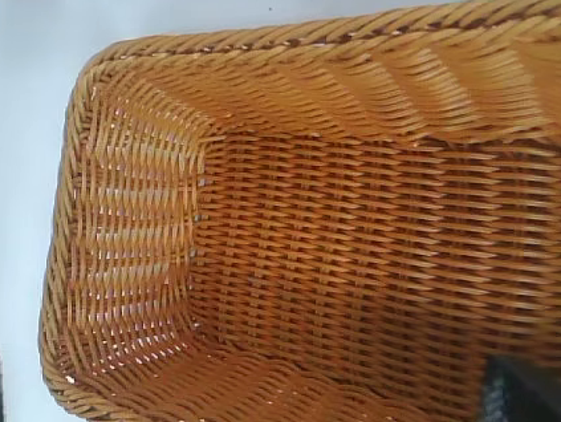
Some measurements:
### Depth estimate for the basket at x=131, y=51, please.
The camera is separated from the basket at x=131, y=51 by 12.8 in.

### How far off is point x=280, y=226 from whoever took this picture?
Point x=280, y=226 has a depth from the camera of 14.1 in.

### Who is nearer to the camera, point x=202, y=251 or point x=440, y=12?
Point x=202, y=251 and point x=440, y=12 differ in depth, and the closer of them is point x=440, y=12.

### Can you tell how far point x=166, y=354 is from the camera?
Point x=166, y=354 lies at roughly 14.7 in from the camera.

